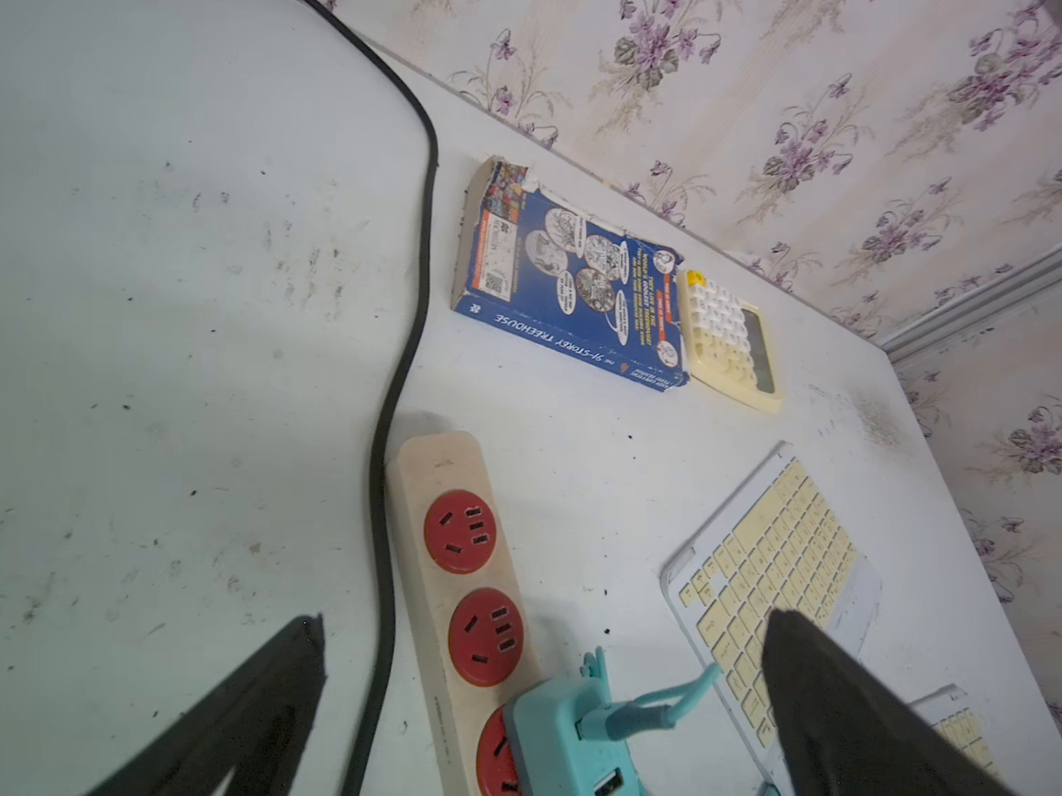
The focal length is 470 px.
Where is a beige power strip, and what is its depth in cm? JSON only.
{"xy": [440, 517], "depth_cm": 22.1}
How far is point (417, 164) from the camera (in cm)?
36.7
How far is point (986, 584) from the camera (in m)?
0.565
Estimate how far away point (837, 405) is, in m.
0.573
